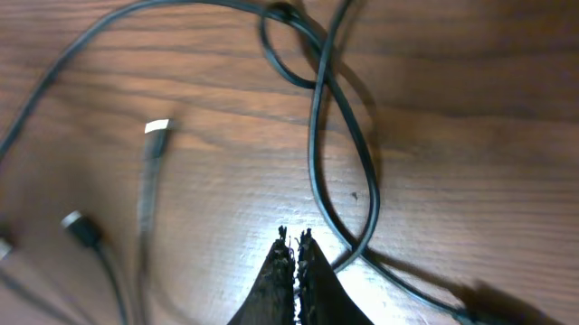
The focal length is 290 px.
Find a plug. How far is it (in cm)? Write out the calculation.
Pixel: (77, 224)
Opposite edges: (76, 236), (90, 220)
Apparent size = sqrt((90 - 76)^2 + (236 - 220)^2) = 21 px
Actual size: about 1.6 cm
Distance = focal length * actual size / apparent size = 290 * 1.6 / 21 = 22.1 cm
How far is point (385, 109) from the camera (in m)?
0.145
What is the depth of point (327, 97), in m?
0.153
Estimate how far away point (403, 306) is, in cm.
14.9
